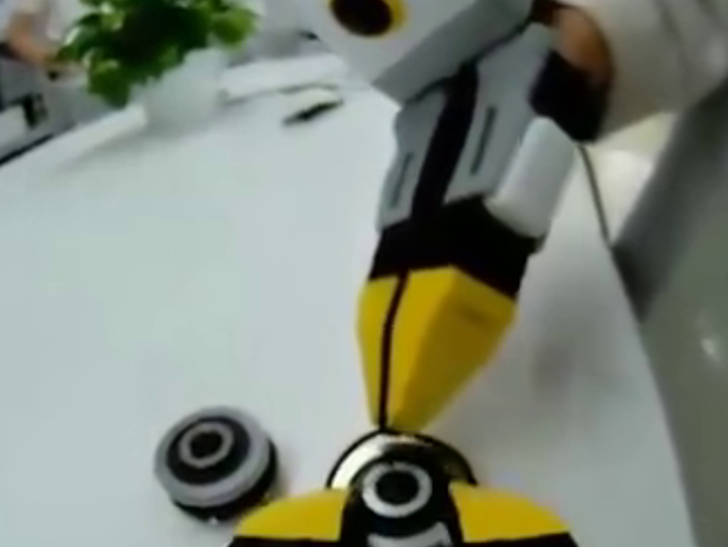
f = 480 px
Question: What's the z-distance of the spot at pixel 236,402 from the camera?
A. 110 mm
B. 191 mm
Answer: B.

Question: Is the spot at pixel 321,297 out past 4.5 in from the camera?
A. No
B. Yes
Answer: B.

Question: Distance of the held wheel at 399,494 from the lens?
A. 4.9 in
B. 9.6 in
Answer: A.

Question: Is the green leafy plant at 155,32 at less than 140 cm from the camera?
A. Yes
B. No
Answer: A.

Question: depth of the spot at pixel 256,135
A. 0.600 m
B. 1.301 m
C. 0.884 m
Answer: A.

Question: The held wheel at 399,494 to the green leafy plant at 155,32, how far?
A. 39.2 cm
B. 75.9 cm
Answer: B.

